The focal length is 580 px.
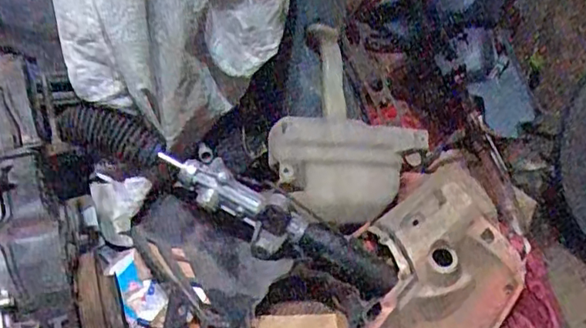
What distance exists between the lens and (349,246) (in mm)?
981

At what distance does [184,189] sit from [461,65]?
1.861ft

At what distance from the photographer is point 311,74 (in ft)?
3.874

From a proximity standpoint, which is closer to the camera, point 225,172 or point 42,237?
point 42,237

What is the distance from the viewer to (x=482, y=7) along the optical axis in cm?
107.6

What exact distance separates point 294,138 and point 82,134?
0.352 m

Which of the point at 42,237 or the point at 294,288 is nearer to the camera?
the point at 42,237

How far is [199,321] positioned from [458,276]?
0.414 metres

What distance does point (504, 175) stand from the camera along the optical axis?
3.627 feet

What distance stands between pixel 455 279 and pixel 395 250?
0.339 feet

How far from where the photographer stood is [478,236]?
93.3 cm

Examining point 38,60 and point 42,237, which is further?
point 38,60

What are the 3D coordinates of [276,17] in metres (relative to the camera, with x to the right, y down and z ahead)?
(-0.027, -0.242, 0.950)

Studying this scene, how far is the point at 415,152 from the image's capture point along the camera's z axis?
1.112m

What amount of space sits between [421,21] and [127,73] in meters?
0.531

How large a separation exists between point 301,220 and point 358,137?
19.4 cm

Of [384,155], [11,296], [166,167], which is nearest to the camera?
[11,296]

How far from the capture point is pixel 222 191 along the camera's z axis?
0.943 m

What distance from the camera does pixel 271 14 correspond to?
92.8 cm

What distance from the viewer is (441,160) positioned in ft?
3.838

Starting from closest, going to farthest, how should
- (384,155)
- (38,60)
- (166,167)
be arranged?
1. (38,60)
2. (166,167)
3. (384,155)

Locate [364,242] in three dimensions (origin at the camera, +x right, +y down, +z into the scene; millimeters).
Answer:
(122, 134, 983)

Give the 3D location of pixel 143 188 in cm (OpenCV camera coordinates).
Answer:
(-25.8, 4.2, 99.5)
